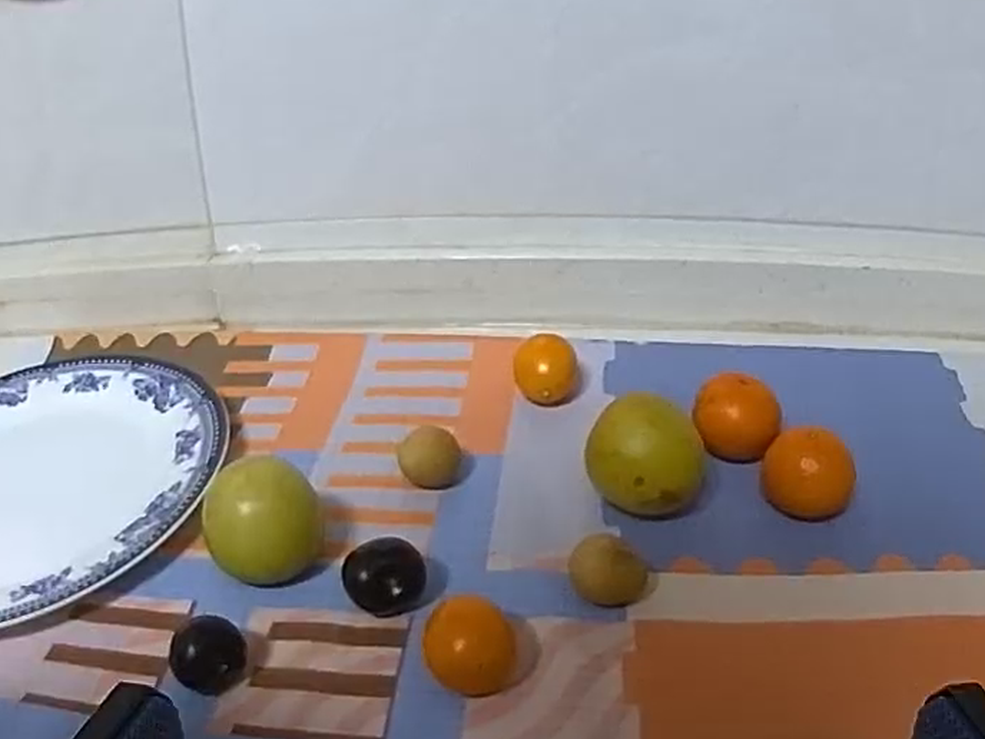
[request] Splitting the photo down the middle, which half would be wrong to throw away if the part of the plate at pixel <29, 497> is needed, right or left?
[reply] left
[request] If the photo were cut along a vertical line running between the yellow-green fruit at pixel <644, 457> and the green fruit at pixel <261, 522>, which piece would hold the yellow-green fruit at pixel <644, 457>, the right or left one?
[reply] right
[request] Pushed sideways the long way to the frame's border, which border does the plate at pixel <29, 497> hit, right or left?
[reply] right
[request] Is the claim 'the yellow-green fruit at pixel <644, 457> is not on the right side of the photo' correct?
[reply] no
